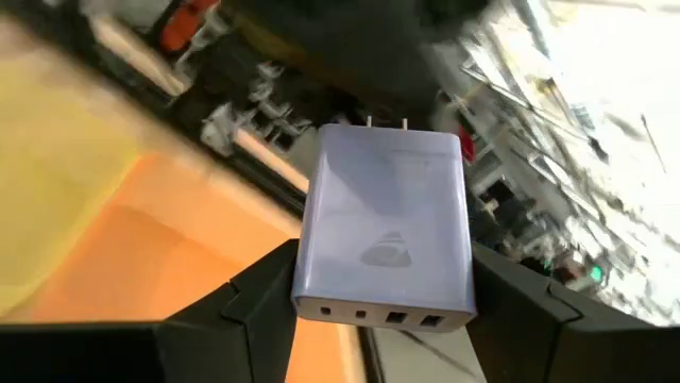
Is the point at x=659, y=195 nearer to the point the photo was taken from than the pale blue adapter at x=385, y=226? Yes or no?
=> no
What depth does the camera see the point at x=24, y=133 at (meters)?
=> Looks like 0.314 meters.
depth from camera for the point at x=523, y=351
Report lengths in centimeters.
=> 6.9 centimeters, roughly.
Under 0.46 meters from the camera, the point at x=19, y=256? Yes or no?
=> yes
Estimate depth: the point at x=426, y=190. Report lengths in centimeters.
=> Around 9.9 centimeters.
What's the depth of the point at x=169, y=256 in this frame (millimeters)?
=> Estimated at 354 millimeters.
